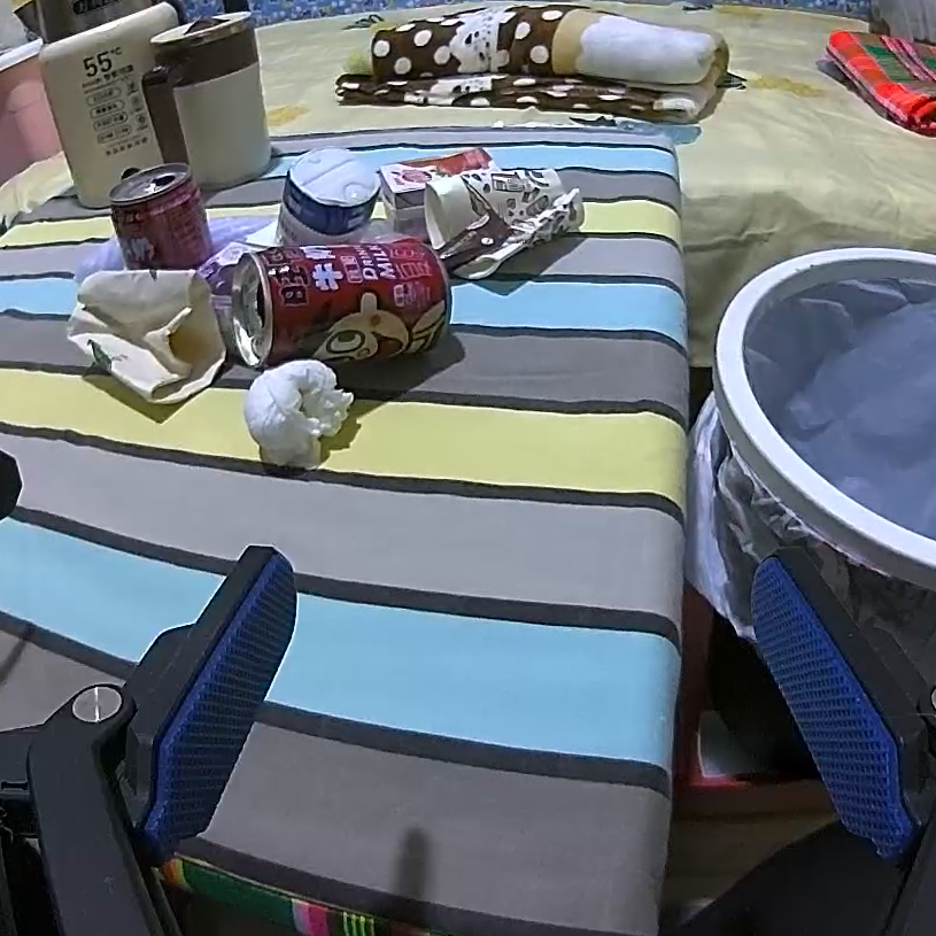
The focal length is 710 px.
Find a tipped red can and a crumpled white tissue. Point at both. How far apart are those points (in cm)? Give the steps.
Tipped red can: at (345, 314), depth ≈ 27.8 cm
Crumpled white tissue: at (295, 409), depth ≈ 26.4 cm
Offset in the image plane ≈ 4.1 cm
Depth offset = 27.8 − 26.4 = 1.4 cm
Total distance = √(offset in the image plane² + depth offset²) = √(4.1² + 1.4²) = 4.3 cm
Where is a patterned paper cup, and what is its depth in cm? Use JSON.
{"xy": [494, 198], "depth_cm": 39.4}
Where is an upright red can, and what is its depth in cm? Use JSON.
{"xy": [159, 219], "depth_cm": 31.9}
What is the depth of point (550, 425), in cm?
28.8
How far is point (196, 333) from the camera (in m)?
0.32
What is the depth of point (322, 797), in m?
0.17
